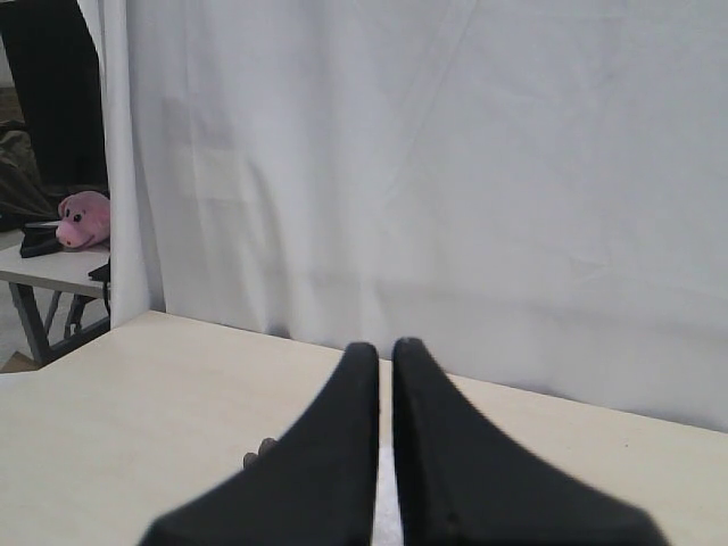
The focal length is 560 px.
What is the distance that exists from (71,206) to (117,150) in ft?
1.623

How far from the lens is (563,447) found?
0.622 m

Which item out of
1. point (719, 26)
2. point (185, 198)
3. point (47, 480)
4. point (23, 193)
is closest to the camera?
point (719, 26)

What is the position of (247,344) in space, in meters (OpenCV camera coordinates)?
(-0.176, 0.145, 0.857)

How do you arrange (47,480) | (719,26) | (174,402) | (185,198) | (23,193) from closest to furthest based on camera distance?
(719,26) < (47,480) < (174,402) < (185,198) < (23,193)

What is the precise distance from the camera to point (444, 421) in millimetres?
82

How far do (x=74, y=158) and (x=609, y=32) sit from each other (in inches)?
39.06

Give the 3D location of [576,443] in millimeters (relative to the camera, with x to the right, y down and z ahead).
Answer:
(237, 215, 627)

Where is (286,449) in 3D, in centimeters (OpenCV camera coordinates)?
(-1.0, 2.6, 7.4)

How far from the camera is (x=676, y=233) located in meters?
0.589

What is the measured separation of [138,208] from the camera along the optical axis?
0.877m

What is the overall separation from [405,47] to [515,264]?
0.285m

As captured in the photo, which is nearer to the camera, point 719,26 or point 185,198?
point 719,26

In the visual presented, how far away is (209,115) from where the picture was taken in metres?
0.764

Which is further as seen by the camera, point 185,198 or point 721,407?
point 185,198

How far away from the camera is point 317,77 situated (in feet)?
2.262

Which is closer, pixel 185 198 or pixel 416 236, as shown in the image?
pixel 416 236

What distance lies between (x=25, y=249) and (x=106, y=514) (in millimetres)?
907

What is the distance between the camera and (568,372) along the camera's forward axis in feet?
2.267

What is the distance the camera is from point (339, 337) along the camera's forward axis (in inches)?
32.44

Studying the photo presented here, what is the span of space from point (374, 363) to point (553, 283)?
59.8 cm

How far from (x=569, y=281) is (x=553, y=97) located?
0.685 feet

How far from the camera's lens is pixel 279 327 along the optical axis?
34.13 inches
